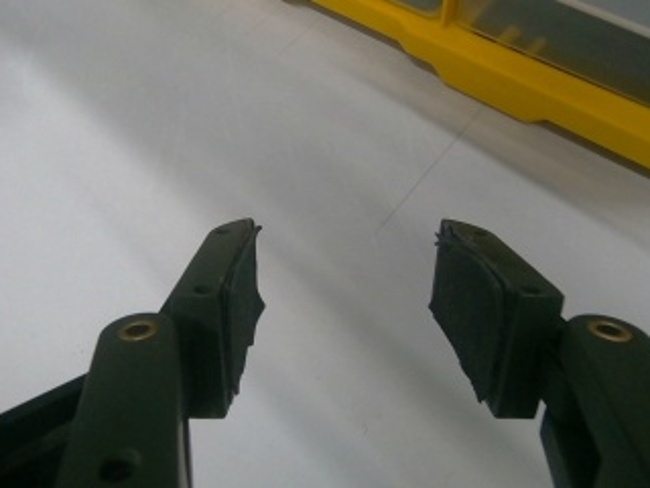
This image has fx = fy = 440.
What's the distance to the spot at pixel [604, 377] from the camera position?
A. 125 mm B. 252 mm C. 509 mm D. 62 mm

D

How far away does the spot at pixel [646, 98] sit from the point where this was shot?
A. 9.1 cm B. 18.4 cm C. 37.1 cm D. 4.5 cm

B

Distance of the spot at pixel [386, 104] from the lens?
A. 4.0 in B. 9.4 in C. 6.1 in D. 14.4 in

B

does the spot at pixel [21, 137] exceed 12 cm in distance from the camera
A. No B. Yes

B

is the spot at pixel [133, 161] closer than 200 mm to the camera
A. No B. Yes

A

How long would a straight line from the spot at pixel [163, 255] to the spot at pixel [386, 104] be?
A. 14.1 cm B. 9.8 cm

A

